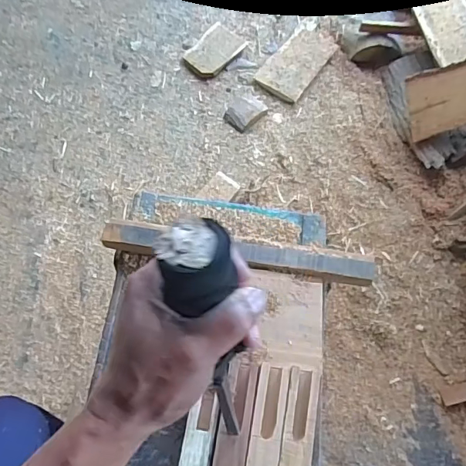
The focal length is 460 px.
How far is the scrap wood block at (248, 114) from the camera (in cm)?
122.7
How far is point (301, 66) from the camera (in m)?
1.279
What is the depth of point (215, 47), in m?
1.273
